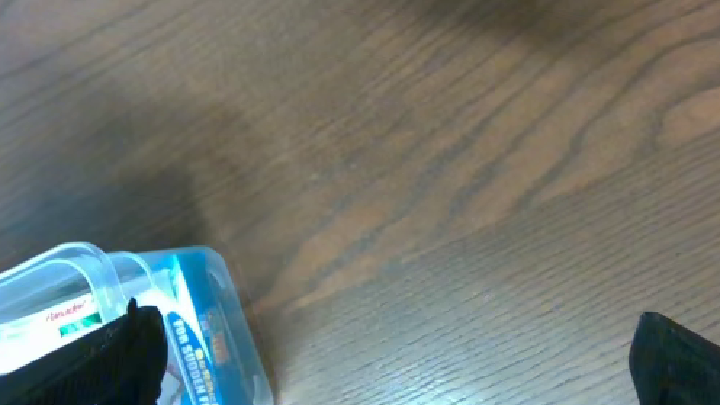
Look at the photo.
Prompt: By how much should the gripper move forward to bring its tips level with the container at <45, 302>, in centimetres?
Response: ~10.3 centimetres

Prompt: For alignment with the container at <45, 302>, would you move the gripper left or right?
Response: Left

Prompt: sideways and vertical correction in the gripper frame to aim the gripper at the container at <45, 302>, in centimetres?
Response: Left by 16.8 centimetres / down by 7.6 centimetres

